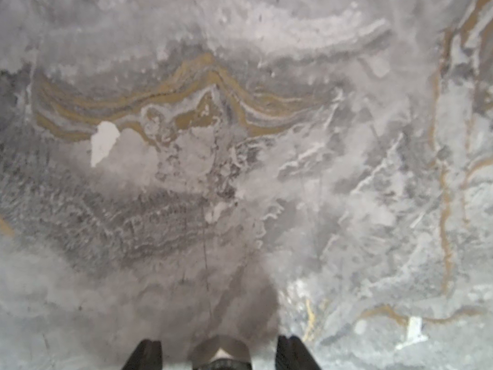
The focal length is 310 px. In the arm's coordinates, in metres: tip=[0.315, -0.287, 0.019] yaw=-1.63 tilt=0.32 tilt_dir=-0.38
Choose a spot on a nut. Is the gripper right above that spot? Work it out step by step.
Nut: at (222, 355)
Spot straight below the gripper: (218, 344)
Error right in the image ~ 0.001 m
Error up in the image ~ -0.003 m
Image right, in the arm's axes = (cos(yaw), sin(yaw)) = (cos(-1.63), sin(-1.63)) = (-0.059, -0.998)
Image up, in the arm's axes = (-sin(yaw), cos(yaw)) = (0.998, -0.059)
Move = error right * image right + error up * image up = 0.001 * (-0.059, -0.998) + (-0.003) * (0.998, -0.059) = (-0.003, -0.001) m
New position = tip + move = (0.315, -0.287) + (-0.003, -0.001) = (0.312, -0.288) m
Distance to move = sqrt((-0.003)**2 + (-0.001)**2) = 0.003 m
Lined up (within 0.02 m)? 0.003 < 0.02, so yes
